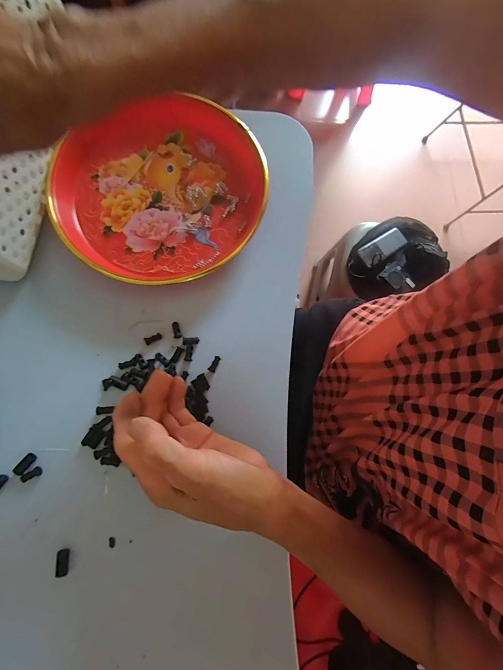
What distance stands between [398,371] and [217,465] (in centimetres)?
19.4

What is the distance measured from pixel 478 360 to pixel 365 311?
240 mm

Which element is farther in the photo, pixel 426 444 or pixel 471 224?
pixel 471 224

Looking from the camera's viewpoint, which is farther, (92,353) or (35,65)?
(92,353)

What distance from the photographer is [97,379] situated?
0.29m

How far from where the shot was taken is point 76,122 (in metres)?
0.17

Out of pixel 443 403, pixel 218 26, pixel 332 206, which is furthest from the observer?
pixel 332 206

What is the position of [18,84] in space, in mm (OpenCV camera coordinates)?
(-112, -120, 144)

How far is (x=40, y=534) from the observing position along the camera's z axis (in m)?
0.26

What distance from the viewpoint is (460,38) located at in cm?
17.1

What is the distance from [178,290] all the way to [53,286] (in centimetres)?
12.9

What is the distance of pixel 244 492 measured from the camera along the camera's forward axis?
194mm

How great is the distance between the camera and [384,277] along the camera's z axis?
0.72 m

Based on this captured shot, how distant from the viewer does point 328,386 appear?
1.338 feet

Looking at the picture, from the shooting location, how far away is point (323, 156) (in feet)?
3.75

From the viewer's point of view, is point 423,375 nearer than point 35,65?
No

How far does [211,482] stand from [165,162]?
334mm

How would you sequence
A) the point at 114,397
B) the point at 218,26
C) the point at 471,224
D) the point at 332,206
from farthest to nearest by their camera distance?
the point at 332,206
the point at 471,224
the point at 114,397
the point at 218,26

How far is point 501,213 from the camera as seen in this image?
3.557 ft

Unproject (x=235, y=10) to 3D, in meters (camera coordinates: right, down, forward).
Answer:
(-0.009, -0.186, 0.172)

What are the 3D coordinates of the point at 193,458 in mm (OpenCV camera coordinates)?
(-38, 80, 196)

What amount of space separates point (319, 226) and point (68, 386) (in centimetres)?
135.1

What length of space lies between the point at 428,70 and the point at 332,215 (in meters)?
1.25
